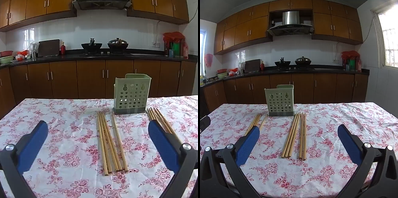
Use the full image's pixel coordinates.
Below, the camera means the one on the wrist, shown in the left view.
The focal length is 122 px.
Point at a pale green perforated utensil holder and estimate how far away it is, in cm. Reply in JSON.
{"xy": [132, 94], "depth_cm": 41.0}
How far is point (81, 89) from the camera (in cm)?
158.6
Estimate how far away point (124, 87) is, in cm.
40.0
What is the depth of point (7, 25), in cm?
143.4
